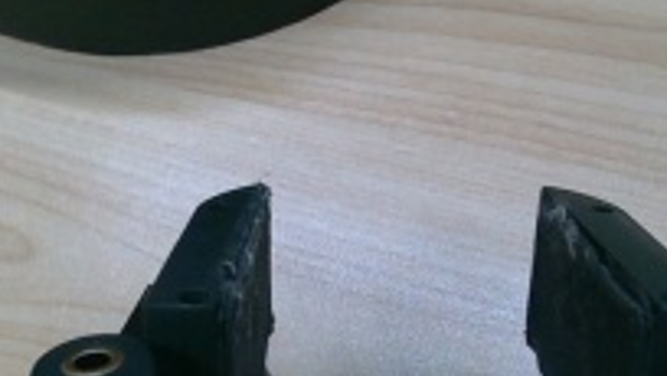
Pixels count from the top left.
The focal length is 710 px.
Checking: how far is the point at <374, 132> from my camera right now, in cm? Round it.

15 centimeters

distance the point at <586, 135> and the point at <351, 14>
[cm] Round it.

6 centimeters

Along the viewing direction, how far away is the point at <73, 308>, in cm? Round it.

13 centimeters

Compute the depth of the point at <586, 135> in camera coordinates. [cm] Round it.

15 centimeters

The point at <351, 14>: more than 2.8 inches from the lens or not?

Yes

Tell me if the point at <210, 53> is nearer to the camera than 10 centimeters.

No

